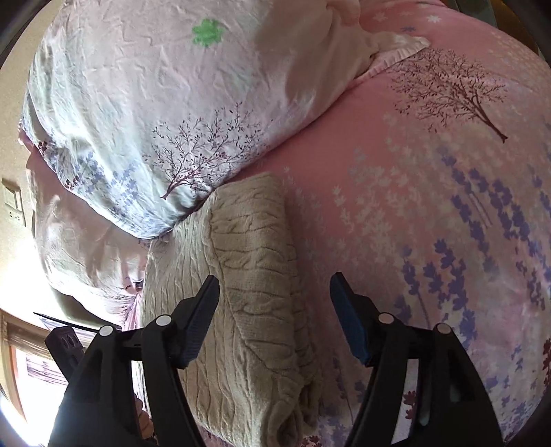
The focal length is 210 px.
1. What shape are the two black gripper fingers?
They are wedge-like, narrowing to rounded points at their tips.
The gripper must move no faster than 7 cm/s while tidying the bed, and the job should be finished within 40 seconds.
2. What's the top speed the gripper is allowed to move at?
The gripper may move at up to 7 cm/s.
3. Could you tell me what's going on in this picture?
A black two-fingered gripper is held over a bed with printed bedding, where a crumpled greyish-brown cloth lies beside a pillow.
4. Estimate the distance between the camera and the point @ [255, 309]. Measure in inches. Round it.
It's about 5 inches away.
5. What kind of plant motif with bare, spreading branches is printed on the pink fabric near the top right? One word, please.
Tree
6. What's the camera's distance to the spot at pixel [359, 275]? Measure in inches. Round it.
5 inches, roughly.
